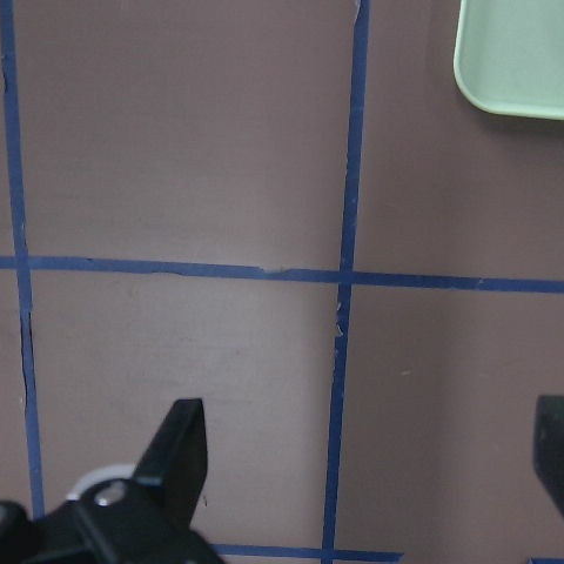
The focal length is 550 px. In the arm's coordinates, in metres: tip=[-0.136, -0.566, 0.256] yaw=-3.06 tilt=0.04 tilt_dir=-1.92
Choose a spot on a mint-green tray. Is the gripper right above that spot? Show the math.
Mint-green tray: at (556, 59)
Going straight down, the gripper lands at: (347, 274)
Error right in the picture ≈ 0.143 m
Error up in the picture ≈ 0.145 m
Picture right, in the arm's axes = (cos(yaw), sin(yaw)) = (cos(-3.06), sin(-3.06)) = (-0.997, -0.082)
Picture up, in the arm's axes = (-sin(yaw), cos(yaw)) = (0.082, -0.997)
Move = error right * picture right + error up * picture up = 0.143 * (-0.997, -0.082) + 0.145 * (0.082, -0.997) = (-0.131, -0.156) m
Target = tip + move = (-0.136, -0.566) + (-0.131, -0.156) = (-0.267, -0.722) m
Length of the move = sqrt((-0.131)^2 + (-0.156)^2) = 0.204 m
Lined up (within 0.02 m)? 0.204 >= 0.02, so no
